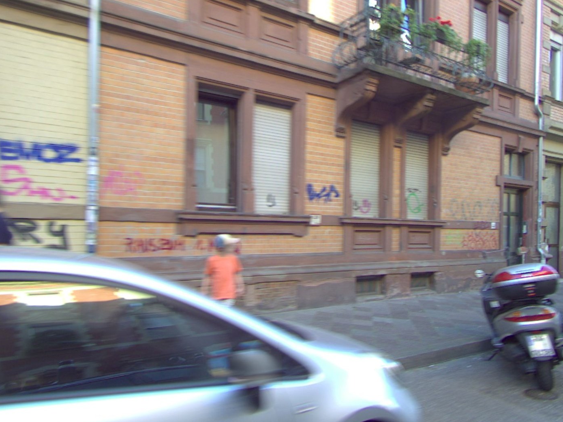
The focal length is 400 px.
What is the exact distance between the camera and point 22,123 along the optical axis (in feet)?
15.5

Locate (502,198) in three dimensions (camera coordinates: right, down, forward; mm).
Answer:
(5975, -324, 11156)

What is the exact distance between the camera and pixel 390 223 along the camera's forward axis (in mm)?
8290

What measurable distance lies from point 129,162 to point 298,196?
9.37ft

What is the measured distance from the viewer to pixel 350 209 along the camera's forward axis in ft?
26.0

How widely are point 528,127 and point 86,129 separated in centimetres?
1099

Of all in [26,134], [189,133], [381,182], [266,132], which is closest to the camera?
[26,134]

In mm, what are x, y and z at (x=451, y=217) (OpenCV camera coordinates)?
(3898, 143, 9403)

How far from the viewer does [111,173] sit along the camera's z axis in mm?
5247

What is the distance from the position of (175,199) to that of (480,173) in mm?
7767

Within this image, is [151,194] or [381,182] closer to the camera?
[151,194]

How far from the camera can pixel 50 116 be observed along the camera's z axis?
4.87 meters

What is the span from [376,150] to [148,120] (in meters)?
4.69

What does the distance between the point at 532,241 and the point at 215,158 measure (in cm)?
943

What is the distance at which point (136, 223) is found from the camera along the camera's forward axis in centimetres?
543

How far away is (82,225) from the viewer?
5.05 meters

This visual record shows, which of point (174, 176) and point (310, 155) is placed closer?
point (174, 176)

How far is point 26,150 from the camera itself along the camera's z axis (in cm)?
471

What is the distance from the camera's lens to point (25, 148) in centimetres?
472

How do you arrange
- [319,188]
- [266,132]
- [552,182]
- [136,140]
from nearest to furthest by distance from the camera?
1. [136,140]
2. [266,132]
3. [319,188]
4. [552,182]

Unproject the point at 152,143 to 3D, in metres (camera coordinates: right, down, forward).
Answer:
(-1.82, -0.91, 5.58)

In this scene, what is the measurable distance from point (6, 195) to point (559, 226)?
14.2 metres

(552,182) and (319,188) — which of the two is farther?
(552,182)
